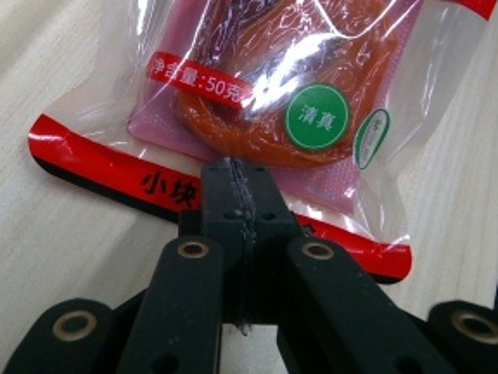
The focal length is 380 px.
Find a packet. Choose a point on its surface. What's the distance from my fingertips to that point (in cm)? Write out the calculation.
Where the fingertips would meet: pixel (231, 191), depth ≈ 11.4 cm
Packet: pixel (280, 63), depth ≈ 9.1 cm
Forward = object depth - fingertip depth = 9.1 - 11.4 = -2.3 cm
Right of the fingertips ≈ 1.0 cm
Down from the fingertips ≈ -3.2 cm
Total distance = √(forward² + right² + down²) = √((-2.3)² + 1.0² + (-3.2)²) = 4.1 cm
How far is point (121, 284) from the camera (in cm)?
10.5
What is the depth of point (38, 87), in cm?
11.8
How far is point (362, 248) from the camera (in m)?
0.098
